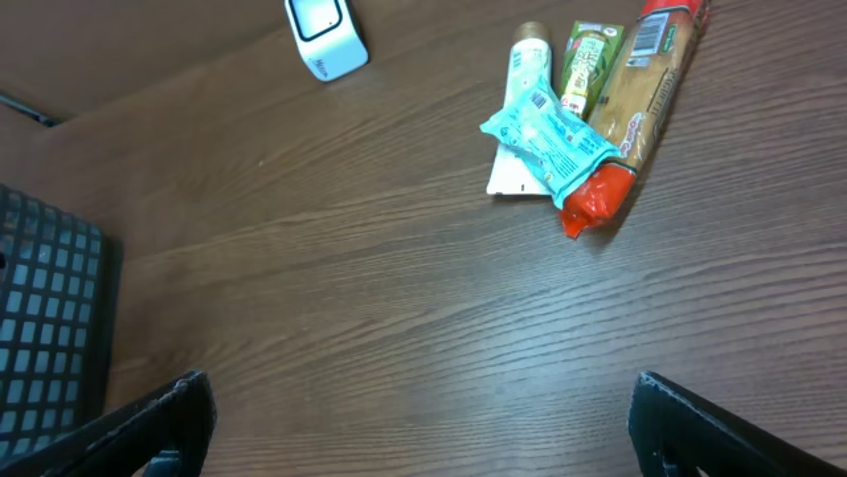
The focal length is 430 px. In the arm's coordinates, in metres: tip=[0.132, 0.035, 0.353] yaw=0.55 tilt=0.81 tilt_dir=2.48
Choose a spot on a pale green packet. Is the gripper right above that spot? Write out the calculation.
Pale green packet: at (534, 126)
Going straight down, the gripper lands at: (547, 381)
Offset right in the image ≈ 0.011 m, after correcting for the viewing angle (in raw pixels, the point is left of the landing spot)
Offset up in the image ≈ 0.247 m
Image right, in the arm's axes = (cos(yaw), sin(yaw)) = (cos(0.55), sin(0.55)) = (0.853, 0.523)
Image up, in the arm's axes = (-sin(yaw), cos(yaw)) = (-0.523, 0.853)
Move = offset right × image right + offset up × image up = 0.011 × (0.853, 0.523) + 0.247 × (-0.523, 0.853) = (-0.120, 0.216) m
Goal = tip + move = (0.132, 0.035) + (-0.120, 0.216) = (0.012, 0.251) m
Distance to move = √((-0.120)² + 0.216²) = 0.247 m
Lined up (within 0.02 m)? 0.247 ≥ 0.02, so no
